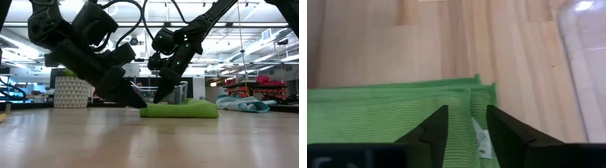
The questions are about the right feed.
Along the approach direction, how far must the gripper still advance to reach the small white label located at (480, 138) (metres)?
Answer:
Approximately 0.010m.
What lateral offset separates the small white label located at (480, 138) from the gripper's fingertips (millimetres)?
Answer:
Approximately 11mm right.
